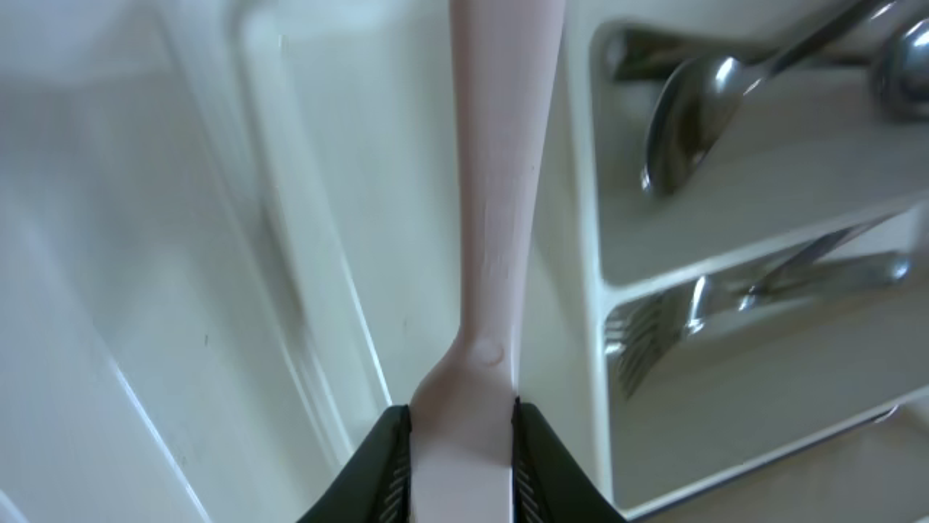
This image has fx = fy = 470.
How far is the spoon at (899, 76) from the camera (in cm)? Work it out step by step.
Actual span ≈ 3.7 cm
Edges: (899, 31), (899, 118)
Span in the image = 118 − 31 = 87 px
Depth = focal length × actual span ÷ span in the image = 470 × 3.7 ÷ 87 = 20.0 cm
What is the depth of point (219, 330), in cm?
15.9
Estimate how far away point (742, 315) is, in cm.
22.4
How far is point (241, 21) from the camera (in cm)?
12.9
